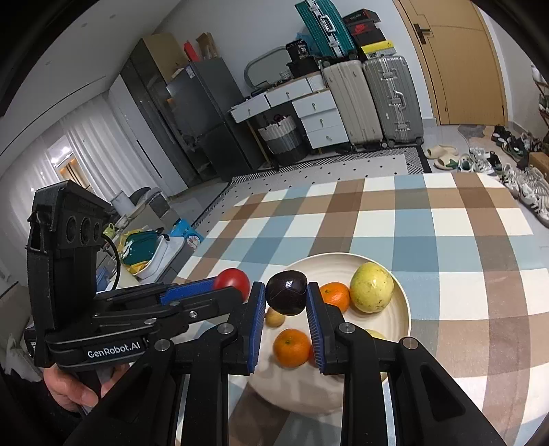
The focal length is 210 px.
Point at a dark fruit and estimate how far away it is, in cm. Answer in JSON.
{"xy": [287, 297], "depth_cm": 11.7}
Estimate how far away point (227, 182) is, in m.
2.37
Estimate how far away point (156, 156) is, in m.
2.56
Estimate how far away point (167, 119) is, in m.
2.04
